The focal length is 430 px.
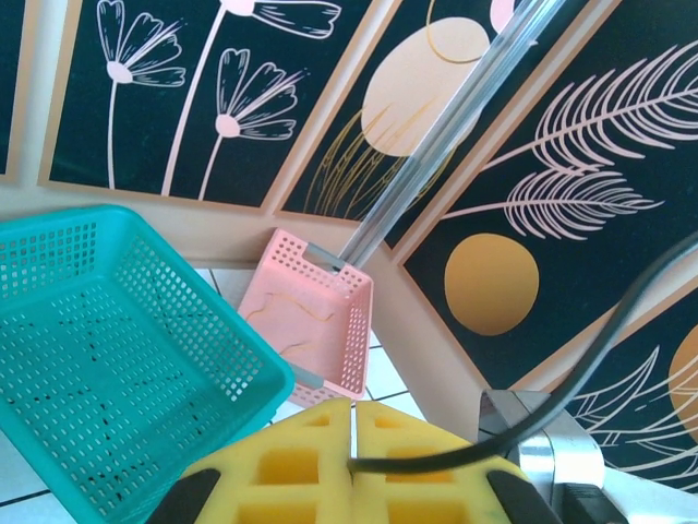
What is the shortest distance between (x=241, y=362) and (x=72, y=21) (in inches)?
16.40

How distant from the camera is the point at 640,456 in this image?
1.901ft

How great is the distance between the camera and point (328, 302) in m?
0.837

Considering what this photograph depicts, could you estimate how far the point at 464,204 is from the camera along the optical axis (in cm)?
78.9

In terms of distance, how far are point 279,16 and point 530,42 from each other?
42.1cm

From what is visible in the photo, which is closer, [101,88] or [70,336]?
[101,88]

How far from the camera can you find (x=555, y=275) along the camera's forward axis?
0.668 m

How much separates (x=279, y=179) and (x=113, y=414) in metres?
0.419

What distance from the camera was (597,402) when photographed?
619 millimetres

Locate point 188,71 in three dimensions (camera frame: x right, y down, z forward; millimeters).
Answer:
(-193, -234, 520)

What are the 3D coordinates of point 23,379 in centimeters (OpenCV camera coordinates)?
(-35.3, 12.5, 46.6)

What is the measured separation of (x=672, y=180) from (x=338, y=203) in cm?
52.4

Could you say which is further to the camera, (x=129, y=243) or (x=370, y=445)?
(x=129, y=243)

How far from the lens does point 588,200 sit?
63.4cm

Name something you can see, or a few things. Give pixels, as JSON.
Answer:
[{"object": "cable", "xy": [545, 403]}]

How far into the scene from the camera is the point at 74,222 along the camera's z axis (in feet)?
1.740

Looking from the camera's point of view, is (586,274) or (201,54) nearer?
(201,54)

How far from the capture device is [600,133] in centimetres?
62.3
